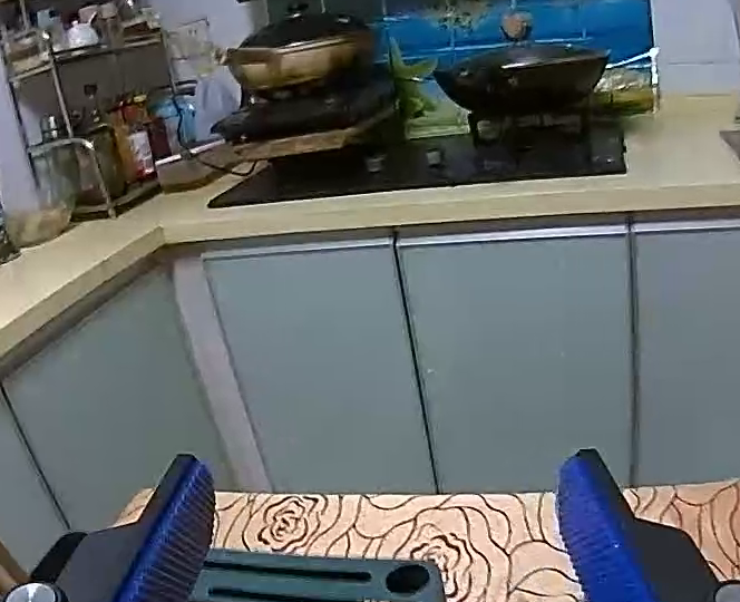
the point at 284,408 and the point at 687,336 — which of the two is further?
the point at 284,408

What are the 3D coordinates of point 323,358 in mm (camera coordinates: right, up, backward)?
(-82, -101, -1213)

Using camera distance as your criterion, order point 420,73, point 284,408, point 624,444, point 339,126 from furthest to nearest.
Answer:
point 420,73, point 284,408, point 339,126, point 624,444

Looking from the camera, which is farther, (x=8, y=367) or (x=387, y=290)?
(x=387, y=290)

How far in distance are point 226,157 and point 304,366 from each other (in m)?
0.566

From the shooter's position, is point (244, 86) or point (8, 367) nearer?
point (8, 367)

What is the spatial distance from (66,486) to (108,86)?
3.046 ft

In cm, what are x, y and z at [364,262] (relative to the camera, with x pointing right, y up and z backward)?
(-0.8, 6.2, -110.4)

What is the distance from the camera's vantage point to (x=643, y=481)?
3.658 feet

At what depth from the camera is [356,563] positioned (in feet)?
0.943

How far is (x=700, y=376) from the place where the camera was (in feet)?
3.282

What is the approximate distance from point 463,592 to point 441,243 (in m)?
0.664

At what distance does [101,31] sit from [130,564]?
1.551 metres

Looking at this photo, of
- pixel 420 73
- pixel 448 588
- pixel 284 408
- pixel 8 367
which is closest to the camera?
pixel 448 588

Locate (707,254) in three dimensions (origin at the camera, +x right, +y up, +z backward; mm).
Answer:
(493, 68, -921)

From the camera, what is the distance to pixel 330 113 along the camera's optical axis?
1.174 meters

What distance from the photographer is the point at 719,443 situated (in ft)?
3.407

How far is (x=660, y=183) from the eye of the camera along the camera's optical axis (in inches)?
36.05

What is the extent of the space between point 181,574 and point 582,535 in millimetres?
64

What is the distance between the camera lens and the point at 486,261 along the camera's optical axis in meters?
1.038

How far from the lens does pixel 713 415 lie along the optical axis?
1.023 m

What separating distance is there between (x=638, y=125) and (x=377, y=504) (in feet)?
3.383

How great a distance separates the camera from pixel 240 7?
5.067 ft
